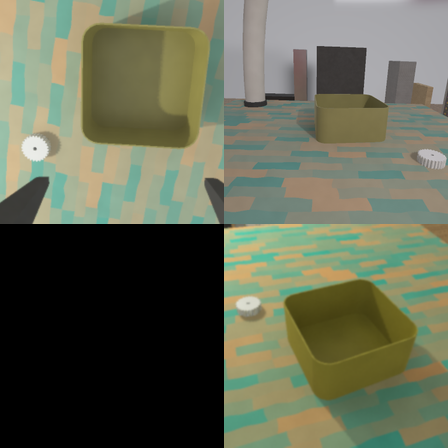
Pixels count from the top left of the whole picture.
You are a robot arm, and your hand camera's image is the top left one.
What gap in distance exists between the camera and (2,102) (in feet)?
1.671

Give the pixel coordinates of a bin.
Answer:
(143, 85)

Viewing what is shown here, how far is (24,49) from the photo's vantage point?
0.479 meters

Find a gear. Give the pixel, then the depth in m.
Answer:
(36,147), 0.509 m

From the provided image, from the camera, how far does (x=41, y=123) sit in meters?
0.513

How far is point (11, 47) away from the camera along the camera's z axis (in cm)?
48.1

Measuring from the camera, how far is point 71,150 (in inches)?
20.55

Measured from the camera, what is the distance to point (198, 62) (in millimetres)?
416
